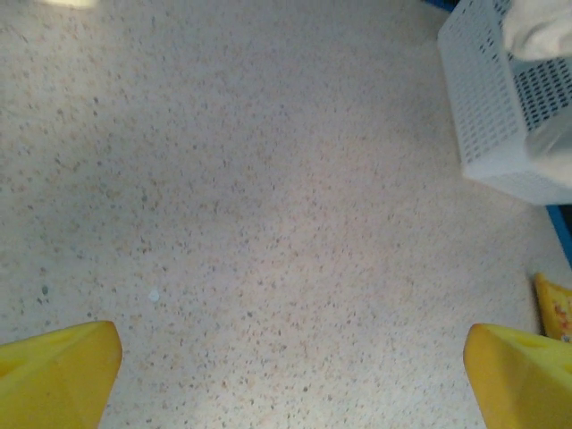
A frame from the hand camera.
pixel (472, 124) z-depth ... 0.475 m.
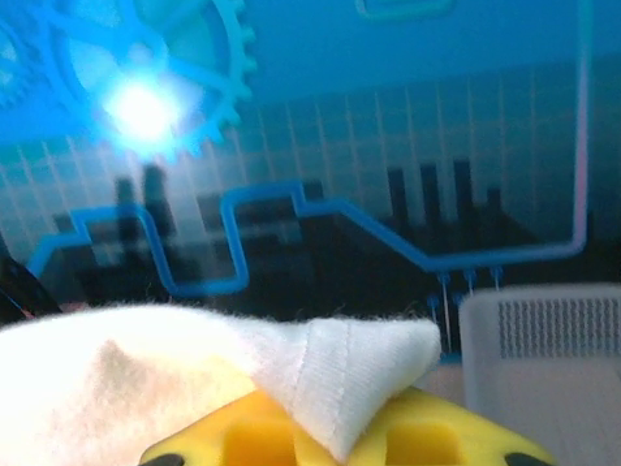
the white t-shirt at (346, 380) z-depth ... 0.071 m.
